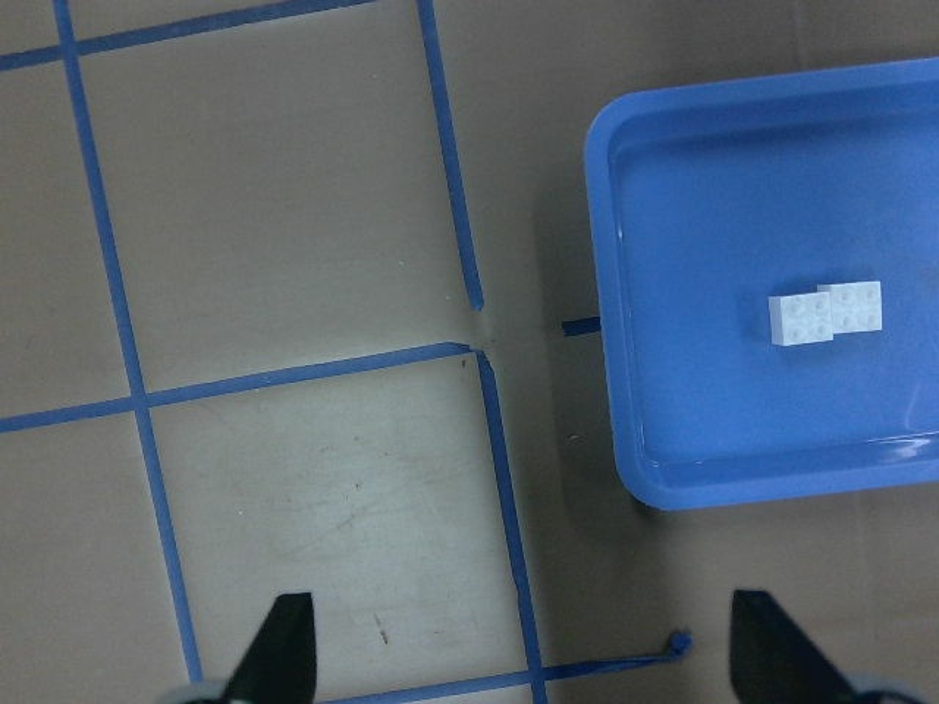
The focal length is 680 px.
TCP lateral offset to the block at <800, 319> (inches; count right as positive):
7.9
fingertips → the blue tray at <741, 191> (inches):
14.9
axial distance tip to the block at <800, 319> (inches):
11.3
